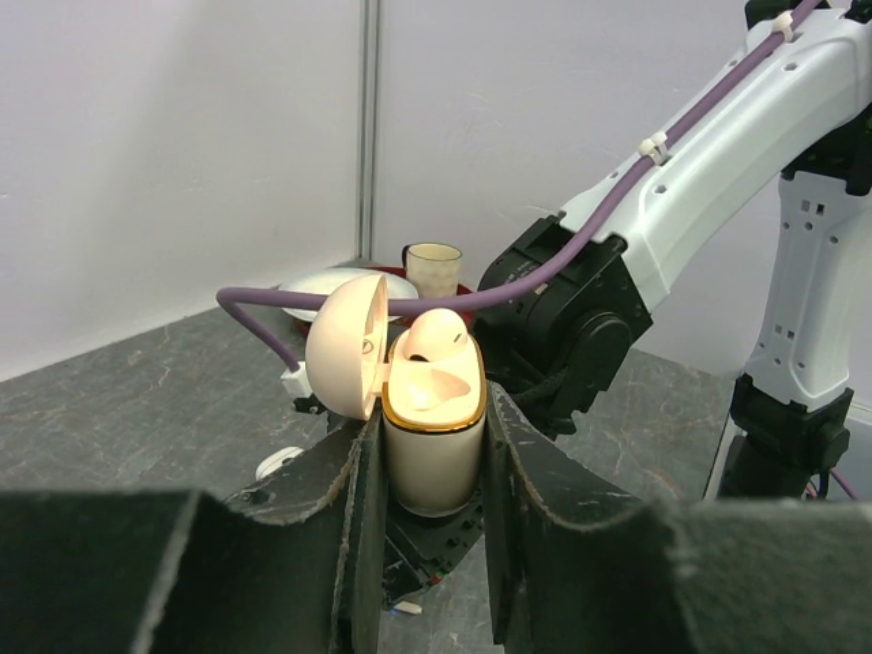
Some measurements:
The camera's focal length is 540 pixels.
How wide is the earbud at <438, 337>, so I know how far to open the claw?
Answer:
1.5 cm
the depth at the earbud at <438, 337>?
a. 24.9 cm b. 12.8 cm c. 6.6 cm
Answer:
b
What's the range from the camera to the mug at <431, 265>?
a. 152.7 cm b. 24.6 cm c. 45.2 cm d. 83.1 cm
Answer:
d
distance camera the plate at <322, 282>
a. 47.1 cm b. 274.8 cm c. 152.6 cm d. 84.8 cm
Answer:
d
